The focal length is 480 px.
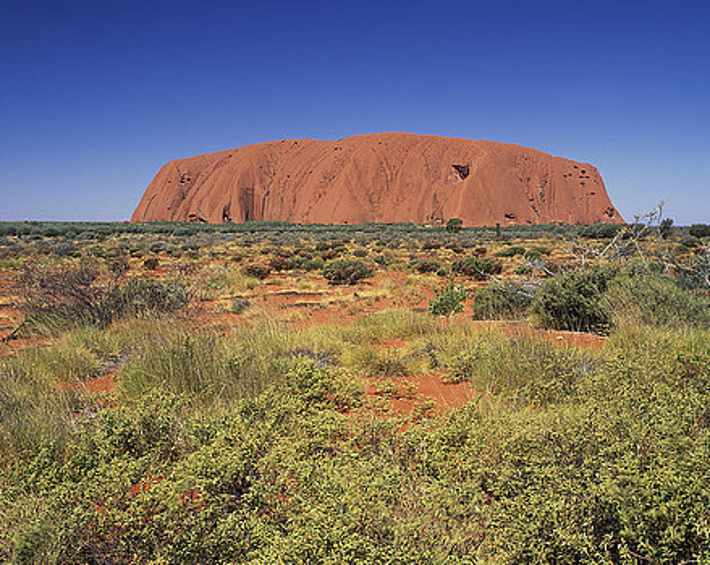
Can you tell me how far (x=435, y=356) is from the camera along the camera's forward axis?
6.74 m

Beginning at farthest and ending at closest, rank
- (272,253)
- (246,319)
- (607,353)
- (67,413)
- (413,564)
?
(272,253)
(246,319)
(607,353)
(67,413)
(413,564)

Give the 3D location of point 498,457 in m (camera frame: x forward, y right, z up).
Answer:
(3.31, 1.00, -1.20)

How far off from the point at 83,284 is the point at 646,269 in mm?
10701

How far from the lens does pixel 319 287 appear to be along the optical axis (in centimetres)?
1546

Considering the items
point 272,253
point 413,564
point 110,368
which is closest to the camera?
point 413,564

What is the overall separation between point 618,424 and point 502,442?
87 cm

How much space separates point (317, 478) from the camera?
2914mm

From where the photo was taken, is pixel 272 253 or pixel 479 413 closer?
pixel 479 413

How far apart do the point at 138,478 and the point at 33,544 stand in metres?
0.77

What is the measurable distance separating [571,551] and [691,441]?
124 centimetres

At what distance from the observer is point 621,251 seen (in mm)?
10336

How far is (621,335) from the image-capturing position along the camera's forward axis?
6.58 metres

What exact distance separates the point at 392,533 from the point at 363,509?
0.60ft

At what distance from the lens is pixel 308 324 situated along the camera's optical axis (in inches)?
354

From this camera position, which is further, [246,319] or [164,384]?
[246,319]

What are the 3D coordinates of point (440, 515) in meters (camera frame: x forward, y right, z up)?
(2.50, 0.45, -1.19)

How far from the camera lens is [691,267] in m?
9.82

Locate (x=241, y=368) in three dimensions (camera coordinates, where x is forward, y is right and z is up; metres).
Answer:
(5.40, -1.21, -0.92)

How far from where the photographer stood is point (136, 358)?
5865 millimetres

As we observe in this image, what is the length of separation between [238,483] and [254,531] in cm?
69

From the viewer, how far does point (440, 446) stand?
3319mm

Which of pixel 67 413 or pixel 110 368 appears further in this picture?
pixel 110 368
